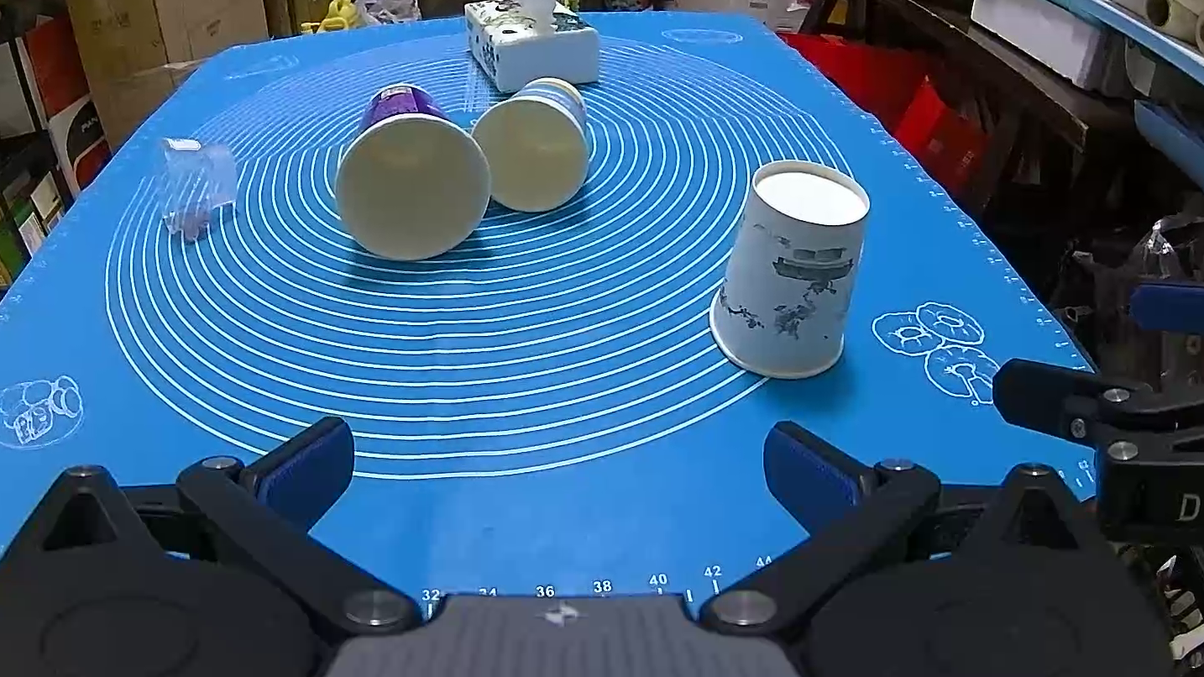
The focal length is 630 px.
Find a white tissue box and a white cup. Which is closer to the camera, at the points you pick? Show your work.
White tissue box: at (508, 46), depth ≈ 47.6 cm
White cup: at (782, 300), depth ≈ 24.4 cm
Comparison: 24.4 < 47.6
Closer: white cup
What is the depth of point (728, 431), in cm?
24.4
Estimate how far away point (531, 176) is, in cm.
35.2
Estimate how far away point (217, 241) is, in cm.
34.9
